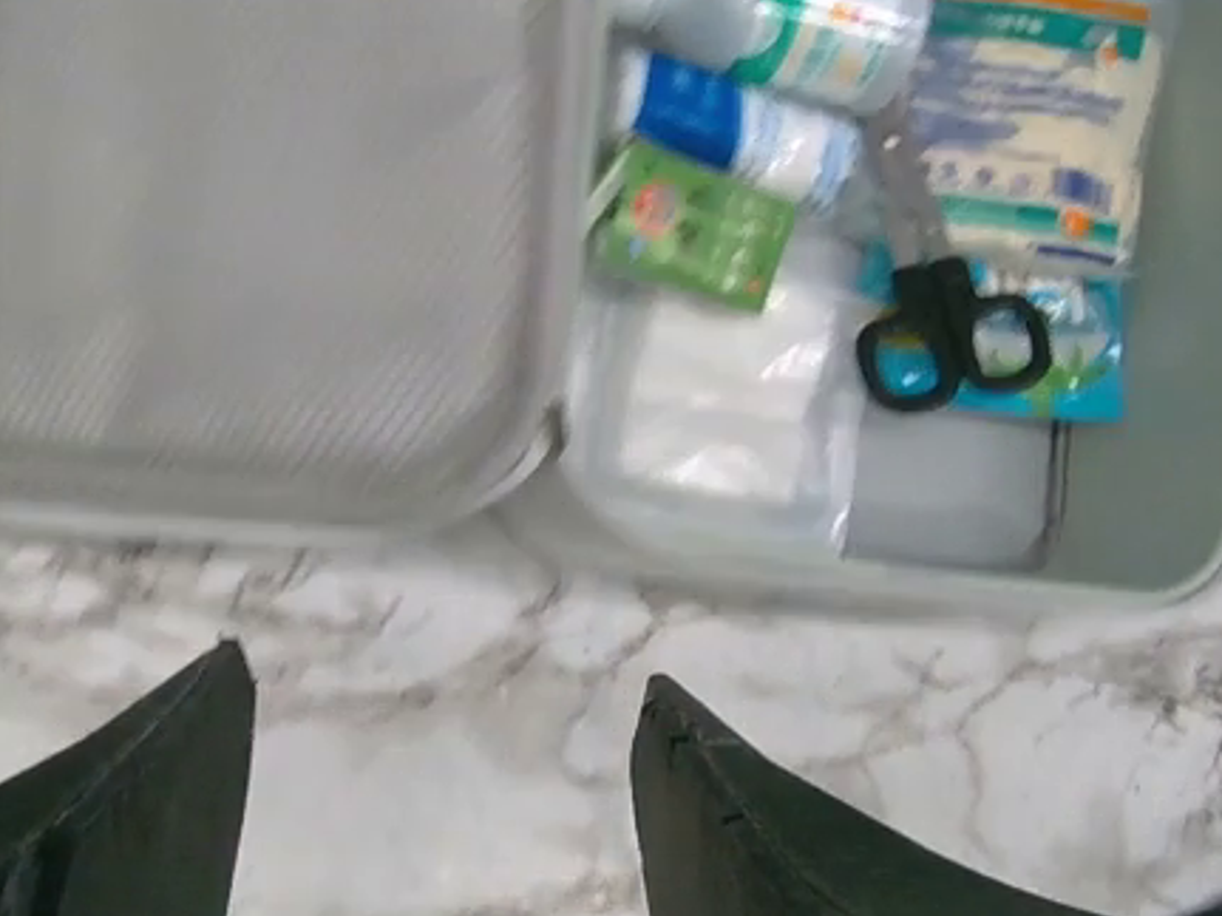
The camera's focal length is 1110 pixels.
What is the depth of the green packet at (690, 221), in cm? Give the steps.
Actual size ≈ 3.6 cm
Edges: (664, 286), (711, 170)
Size in the image = √((711 - 664)² + (286 - 170)²) = 125 px
Distance = focal length × actual size / size in the image = 1110 × 3.6 / 125 = 32.0 cm
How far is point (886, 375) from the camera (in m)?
0.35
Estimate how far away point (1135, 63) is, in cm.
36.2
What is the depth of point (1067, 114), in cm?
35.9
